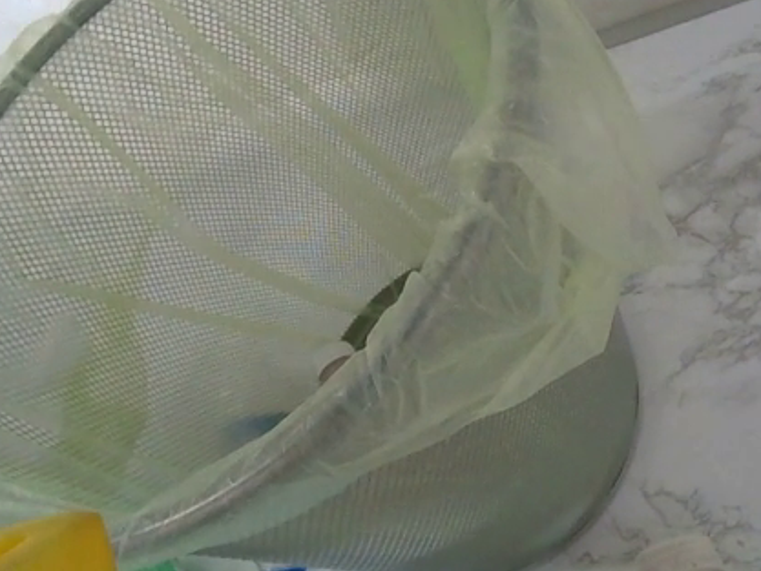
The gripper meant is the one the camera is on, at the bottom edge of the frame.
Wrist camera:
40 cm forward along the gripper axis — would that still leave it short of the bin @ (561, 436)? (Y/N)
N
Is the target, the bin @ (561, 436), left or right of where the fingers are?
Right
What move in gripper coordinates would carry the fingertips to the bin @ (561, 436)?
Right: 4.7 cm; down: 11.0 cm; forward: 17.1 cm
